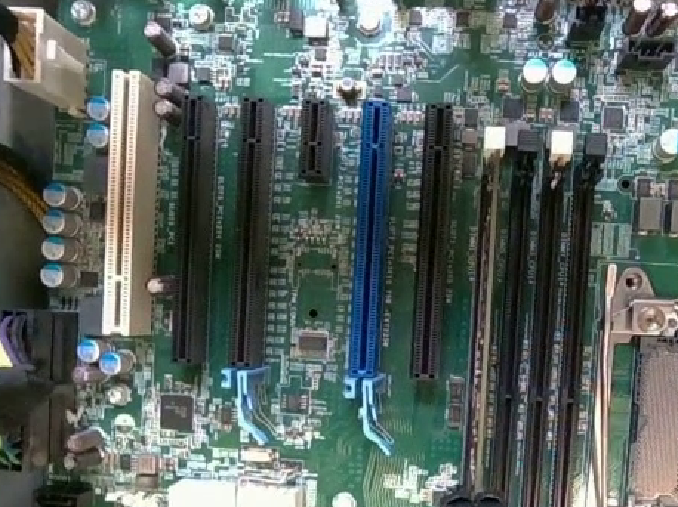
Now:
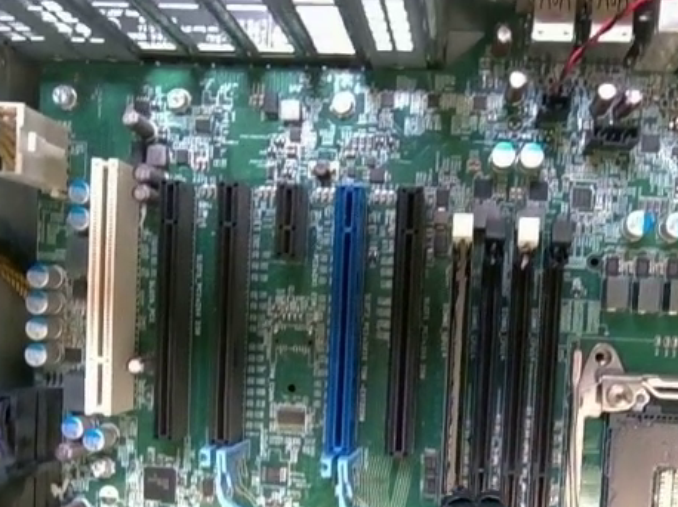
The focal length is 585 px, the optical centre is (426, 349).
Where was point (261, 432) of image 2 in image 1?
[281, 358]
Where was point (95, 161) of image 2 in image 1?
[116, 74]
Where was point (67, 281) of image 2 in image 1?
[84, 203]
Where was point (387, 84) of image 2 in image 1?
[414, 2]
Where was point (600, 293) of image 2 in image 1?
[631, 216]
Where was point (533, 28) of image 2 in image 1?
out of view
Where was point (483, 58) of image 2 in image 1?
out of view
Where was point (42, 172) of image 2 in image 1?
[60, 85]
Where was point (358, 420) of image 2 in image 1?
[383, 346]
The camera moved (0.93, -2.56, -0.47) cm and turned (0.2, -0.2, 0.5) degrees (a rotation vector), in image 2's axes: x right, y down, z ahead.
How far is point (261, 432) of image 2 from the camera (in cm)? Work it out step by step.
In image 1: (281, 358)
Lens distortion: small
With the camera's turn undone = (281, 358) rotated by (-0.2, 0.2, -0.5) degrees = (283, 361)
Shift in y = 361 - 432 = -71 px
Pixels from centre = 361 - 349 = 12 px
Depth = (focal length * move down - pixels from centre * move ahead) / shift = (585 * (-2.56) - 12 * (-0.47)) / (-71) = (-1497.6 - (-5.64)) / (-71) = -1491.96 / (-71) = 21.0 cm
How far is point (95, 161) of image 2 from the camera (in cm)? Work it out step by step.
In image 1: (116, 74)
Lens distortion: small
With the camera's turn undone = (116, 74) rotated by (-0.2, 0.2, -0.5) degrees = (117, 80)
Shift in y = 80 - 161 = -81 px
Pixels from centre = 80 - 349 = -269 px
Depth = (focal length * move down - pixels from centre * move ahead) / shift = (585 * (-2.56) - (-269) * (-0.47)) / (-81) = (-1497.6 - 126.43) / (-81) = -1624.03 / (-81) = 20.0 cm
